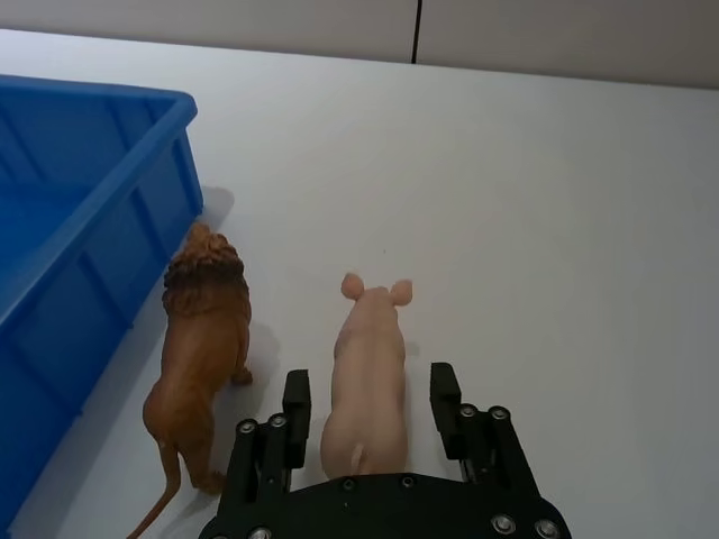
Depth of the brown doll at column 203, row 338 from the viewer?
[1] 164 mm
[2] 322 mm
[1]
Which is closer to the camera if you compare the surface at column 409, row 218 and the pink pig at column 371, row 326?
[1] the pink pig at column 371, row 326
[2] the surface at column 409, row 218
[1]
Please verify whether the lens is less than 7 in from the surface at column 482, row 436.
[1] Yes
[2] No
[1]
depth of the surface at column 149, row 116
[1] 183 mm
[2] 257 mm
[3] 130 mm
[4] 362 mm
[2]
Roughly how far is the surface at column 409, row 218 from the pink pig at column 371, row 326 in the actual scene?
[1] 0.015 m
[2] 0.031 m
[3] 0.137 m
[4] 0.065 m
[3]
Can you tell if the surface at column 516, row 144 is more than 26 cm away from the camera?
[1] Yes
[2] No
[1]
